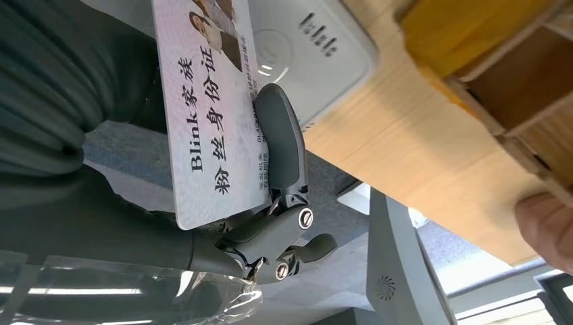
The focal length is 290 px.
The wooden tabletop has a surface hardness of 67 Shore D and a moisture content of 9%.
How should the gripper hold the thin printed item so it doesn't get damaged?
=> Gently by its edge, without bending it
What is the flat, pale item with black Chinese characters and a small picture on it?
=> It is a fan identity card.
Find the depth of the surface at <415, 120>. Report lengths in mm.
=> 208 mm
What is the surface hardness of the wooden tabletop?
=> 67 Shore D
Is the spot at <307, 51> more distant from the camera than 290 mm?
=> no
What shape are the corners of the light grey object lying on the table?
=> Rounded
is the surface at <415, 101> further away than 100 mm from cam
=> yes
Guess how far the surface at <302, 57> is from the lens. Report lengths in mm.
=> 135 mm
